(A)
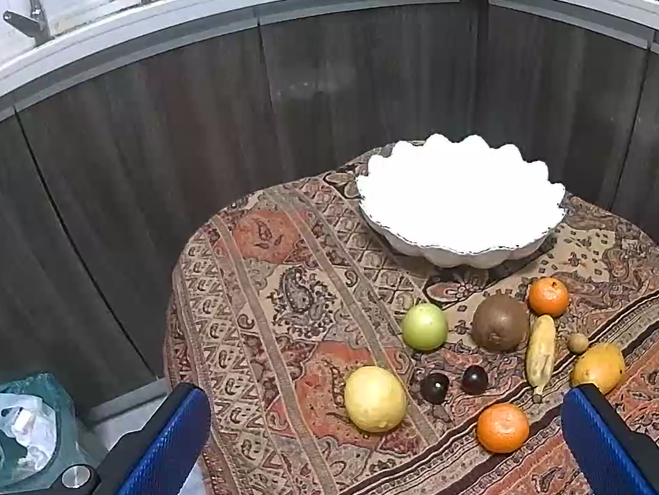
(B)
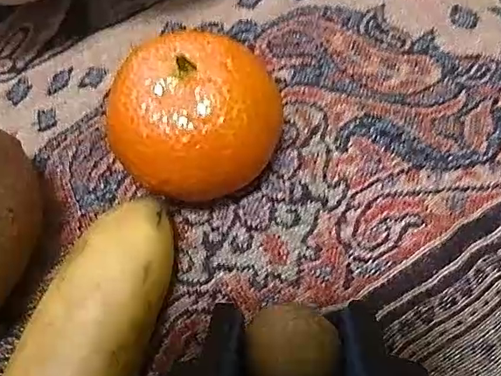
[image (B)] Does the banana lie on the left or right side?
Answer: left
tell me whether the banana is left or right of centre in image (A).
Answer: right
